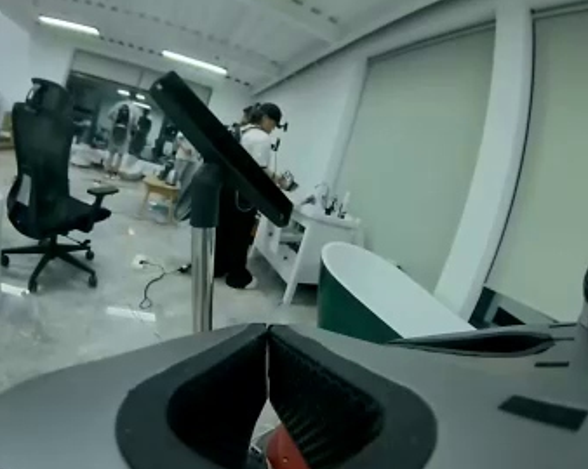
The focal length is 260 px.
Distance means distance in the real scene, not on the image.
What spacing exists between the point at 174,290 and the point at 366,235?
5.499 feet

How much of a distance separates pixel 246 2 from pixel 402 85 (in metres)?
1.879

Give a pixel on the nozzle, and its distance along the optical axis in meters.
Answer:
[221,153], 0.320 meters

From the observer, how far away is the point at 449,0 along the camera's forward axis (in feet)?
4.980

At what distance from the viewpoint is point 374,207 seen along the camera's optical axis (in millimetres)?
2359

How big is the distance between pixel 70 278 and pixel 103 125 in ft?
13.892

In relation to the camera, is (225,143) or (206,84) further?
(206,84)

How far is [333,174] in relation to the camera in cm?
286.0

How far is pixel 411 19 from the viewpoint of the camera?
189.9 centimetres

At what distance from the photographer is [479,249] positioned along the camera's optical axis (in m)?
1.376

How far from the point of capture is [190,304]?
5.483 ft

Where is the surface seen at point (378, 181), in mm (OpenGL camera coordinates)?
(789, 478, -2368)

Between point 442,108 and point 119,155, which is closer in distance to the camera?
point 442,108

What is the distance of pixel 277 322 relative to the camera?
1868mm

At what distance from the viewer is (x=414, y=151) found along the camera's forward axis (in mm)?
2049

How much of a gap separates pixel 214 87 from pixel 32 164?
13.743 feet

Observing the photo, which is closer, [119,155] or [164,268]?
[164,268]

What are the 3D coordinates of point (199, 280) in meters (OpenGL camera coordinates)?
(-0.130, -0.067, -0.351)
